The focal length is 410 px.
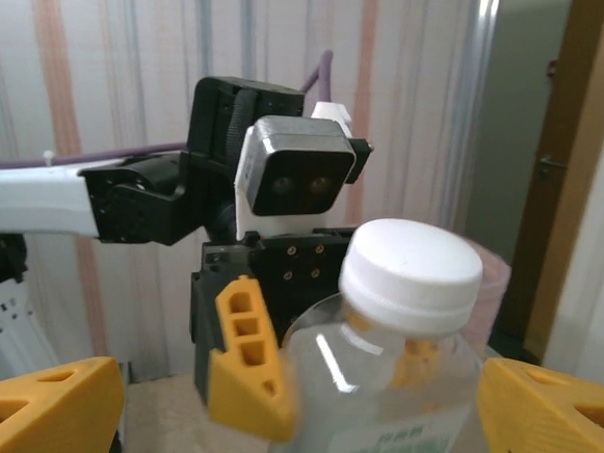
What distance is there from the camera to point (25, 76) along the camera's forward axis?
0.605m

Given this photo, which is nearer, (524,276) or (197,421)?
(197,421)

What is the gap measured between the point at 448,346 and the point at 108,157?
0.322 meters

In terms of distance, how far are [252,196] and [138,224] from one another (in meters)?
0.140

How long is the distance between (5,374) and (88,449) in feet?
1.427

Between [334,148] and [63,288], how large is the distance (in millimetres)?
718

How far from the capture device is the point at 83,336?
76.2 cm

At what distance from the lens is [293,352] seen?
5.82 inches

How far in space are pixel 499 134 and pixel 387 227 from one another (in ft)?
8.825

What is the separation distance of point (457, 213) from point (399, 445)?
2.853 ft

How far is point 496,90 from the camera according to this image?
8.098 ft

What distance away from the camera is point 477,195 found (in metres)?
2.721

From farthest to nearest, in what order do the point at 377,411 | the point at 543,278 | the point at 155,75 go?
the point at 543,278, the point at 155,75, the point at 377,411

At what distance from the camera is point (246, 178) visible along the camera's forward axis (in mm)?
184

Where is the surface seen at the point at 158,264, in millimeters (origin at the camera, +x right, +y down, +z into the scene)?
(-270, 71, 766)

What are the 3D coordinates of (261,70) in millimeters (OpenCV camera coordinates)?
(-71, -273, 714)

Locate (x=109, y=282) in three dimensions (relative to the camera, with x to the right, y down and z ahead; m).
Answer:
(-0.354, 0.102, 0.746)

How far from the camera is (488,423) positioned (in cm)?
9.0

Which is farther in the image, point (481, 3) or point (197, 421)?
point (481, 3)

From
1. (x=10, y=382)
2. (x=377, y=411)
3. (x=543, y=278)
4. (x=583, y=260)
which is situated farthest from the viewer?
(x=543, y=278)

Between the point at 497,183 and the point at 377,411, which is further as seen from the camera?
the point at 497,183

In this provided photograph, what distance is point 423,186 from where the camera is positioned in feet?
2.967

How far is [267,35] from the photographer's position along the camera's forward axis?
70.0cm
